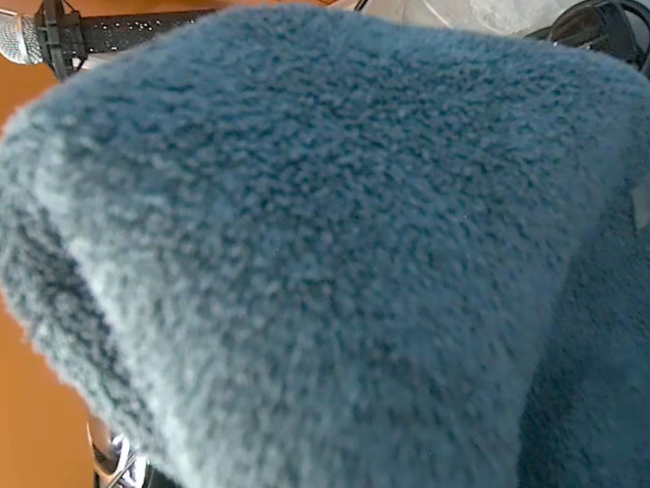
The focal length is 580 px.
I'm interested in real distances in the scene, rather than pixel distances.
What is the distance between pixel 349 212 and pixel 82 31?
0.685m

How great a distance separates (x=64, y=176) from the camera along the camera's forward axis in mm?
64

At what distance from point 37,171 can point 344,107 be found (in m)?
0.034

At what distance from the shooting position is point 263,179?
0.064 meters

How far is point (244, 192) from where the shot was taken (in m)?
0.063

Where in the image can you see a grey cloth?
[358,287]

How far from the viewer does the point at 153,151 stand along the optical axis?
0.064 meters

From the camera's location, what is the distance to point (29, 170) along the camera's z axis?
66 mm

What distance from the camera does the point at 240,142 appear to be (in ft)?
0.213

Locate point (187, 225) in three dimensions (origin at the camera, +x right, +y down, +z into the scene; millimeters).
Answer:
(-14, -2, 63)

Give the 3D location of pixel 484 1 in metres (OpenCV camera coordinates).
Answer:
(0.128, -0.181, 0.432)

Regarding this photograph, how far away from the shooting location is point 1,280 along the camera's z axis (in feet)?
0.236

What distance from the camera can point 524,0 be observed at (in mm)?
398
